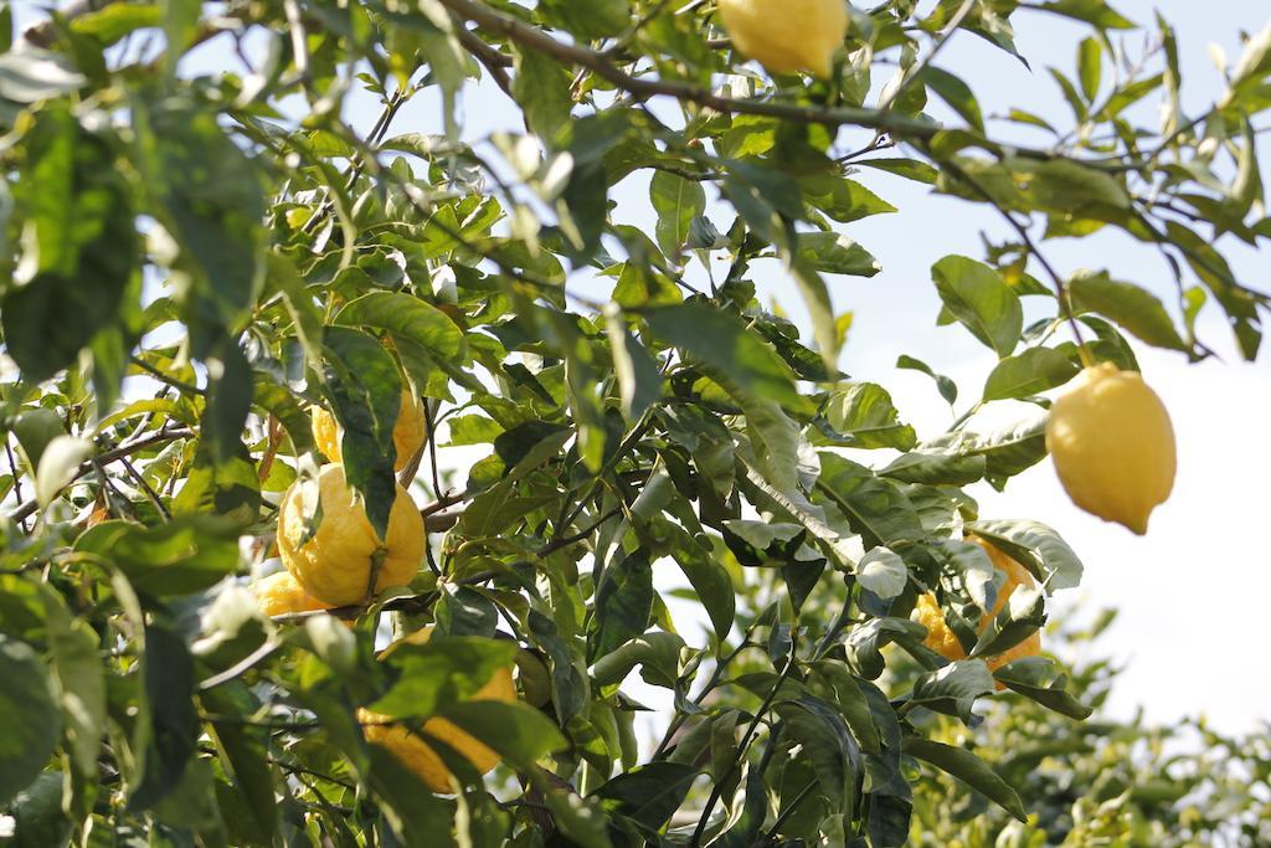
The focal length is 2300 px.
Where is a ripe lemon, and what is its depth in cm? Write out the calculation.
Pixel: (1112, 445)
Endpoints: (1091, 368), (1140, 534)
Apparent span = √((1140 - 1091)² + (534 - 368)²) = 173 px
Physical span ≈ 9.3 cm
Depth = focal length × physical span / apparent span = 2300 × 9.3 / 173 = 123.6 cm
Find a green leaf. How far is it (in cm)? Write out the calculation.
Pixel: (204, 212)
Endpoints: (165, 19), (233, 332)
Apparent span = √((233 - 165)² + (332 - 19)²) = 320 px
Physical span ≈ 13.1 cm
Depth = focal length × physical span / apparent span = 2300 × 13.1 / 320 = 94.2 cm
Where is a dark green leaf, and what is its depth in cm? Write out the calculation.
Pixel: (726, 350)
Endpoints: (654, 308), (803, 401)
Apparent span = √((803 - 654)² + (401 - 308)²) = 176 px
Physical span ≈ 8.3 cm
Depth = focal length × physical span / apparent span = 2300 × 8.3 / 176 = 108.5 cm
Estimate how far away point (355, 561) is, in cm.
150.9
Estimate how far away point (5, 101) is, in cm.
99.5
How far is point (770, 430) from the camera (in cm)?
149.5
